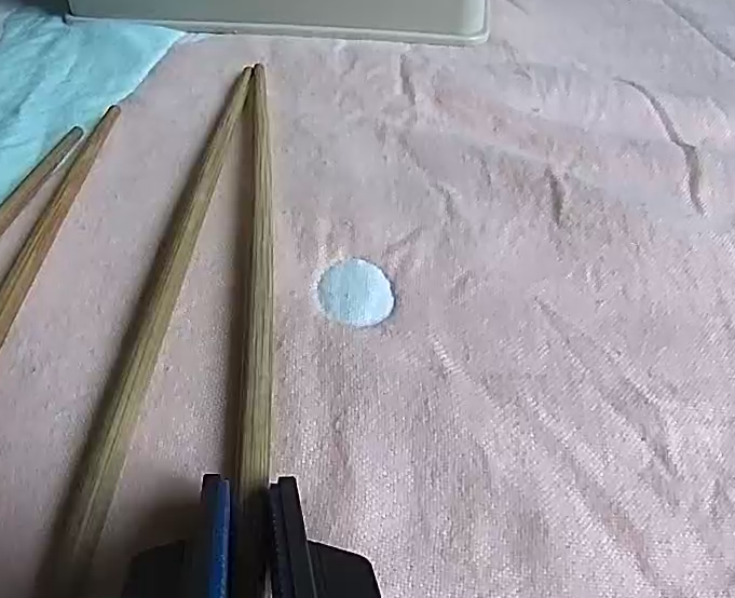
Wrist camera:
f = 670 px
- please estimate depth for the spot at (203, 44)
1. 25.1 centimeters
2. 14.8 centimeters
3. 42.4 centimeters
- 1
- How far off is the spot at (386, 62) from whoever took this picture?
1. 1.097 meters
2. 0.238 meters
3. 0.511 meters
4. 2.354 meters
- 2
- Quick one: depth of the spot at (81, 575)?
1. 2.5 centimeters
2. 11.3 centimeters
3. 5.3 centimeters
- 2
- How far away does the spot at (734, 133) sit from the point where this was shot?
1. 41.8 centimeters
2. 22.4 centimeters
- 2
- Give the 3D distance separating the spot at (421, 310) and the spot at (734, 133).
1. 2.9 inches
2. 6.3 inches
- 2
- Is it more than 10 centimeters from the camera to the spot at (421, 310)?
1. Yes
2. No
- 1
